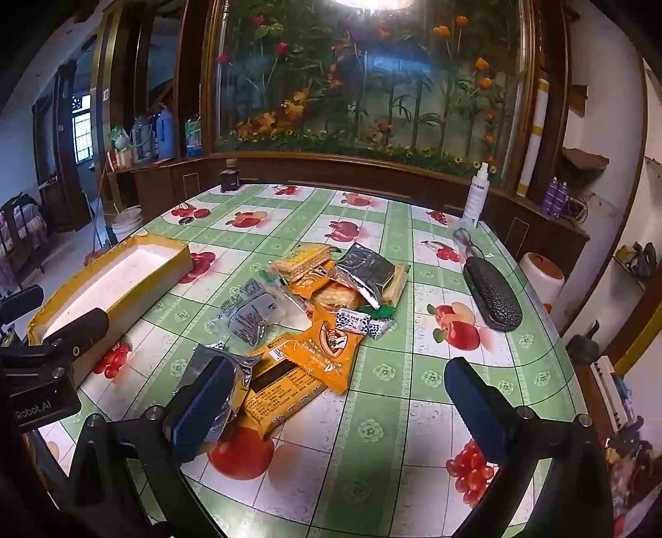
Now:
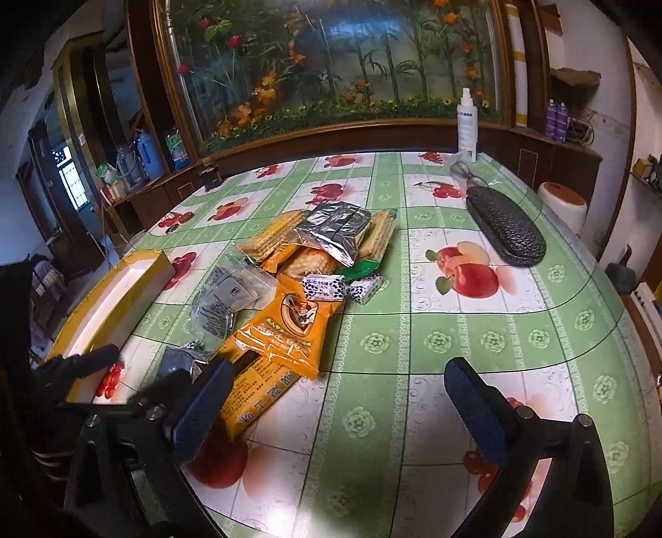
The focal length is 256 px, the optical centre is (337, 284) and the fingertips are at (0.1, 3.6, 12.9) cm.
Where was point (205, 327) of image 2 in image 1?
[236, 332]
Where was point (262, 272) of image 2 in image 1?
[294, 294]
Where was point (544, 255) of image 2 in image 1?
[519, 324]
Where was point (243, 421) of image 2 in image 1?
[276, 421]
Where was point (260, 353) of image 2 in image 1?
[299, 367]
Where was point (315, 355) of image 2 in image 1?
[346, 375]
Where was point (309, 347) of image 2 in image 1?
[340, 368]
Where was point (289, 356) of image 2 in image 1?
[325, 372]
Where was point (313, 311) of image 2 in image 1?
[343, 339]
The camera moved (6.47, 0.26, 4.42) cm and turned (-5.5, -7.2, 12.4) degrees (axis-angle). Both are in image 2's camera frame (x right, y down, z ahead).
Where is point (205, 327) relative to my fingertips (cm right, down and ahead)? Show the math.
Match in image 1: (236, 332)
Lens distortion: too large to triangulate
Depth: about 22.0 cm
Right of the camera: about -12.8 cm
Down from the camera: about 4.1 cm
From the fingertips = (right, down, depth) - fingertips = (-12.8, 4.1, 22.0) - (0.1, 3.6, 12.9) = (-12.9, 0.5, 9.1) cm
Between the fingers? no
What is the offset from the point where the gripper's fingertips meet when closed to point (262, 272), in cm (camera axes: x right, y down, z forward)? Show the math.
Match in image 1: (294, 294)
Lens distortion: small
Corrected for the turn = (294, 294) rotated by (5.5, 7.2, -12.4) degrees = (327, 275)
Parallax in x = 327 - 262 = 65 px
Pixels from centre = 327 - 337 = -10 px
Depth = (focal length * move right - pixels from centre * move ahead) / parallax = (256 * 6.47 - (-10) * 4.42) / 65 = (1656.32 - (-44.2)) / 65 = 1700.52 / 65 = 26.2 cm
Right of the camera: about -8.0 cm
Down from the camera: about -1.3 cm
From the fingertips = (right, down, depth) - fingertips = (-8.0, -1.3, 26.2) - (0.1, 3.6, 12.9) = (-8.1, -4.9, 13.3) cm
Between the fingers? no
